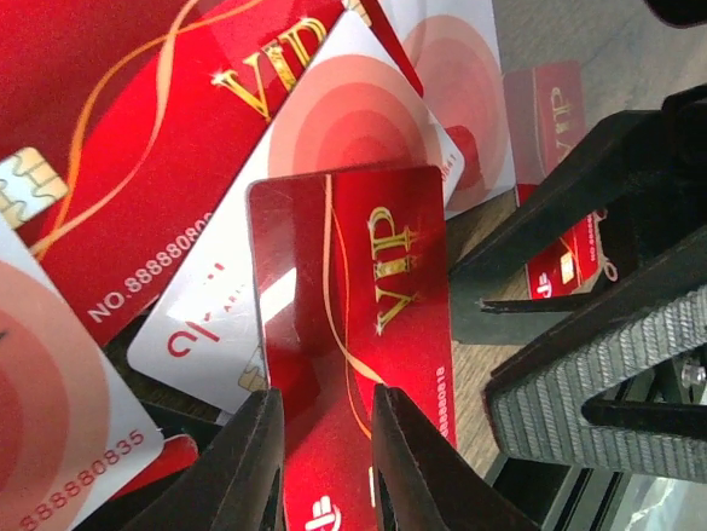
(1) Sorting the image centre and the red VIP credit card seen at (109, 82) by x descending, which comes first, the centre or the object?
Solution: the centre
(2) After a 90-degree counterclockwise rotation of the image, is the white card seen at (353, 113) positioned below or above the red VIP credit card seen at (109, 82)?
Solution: above
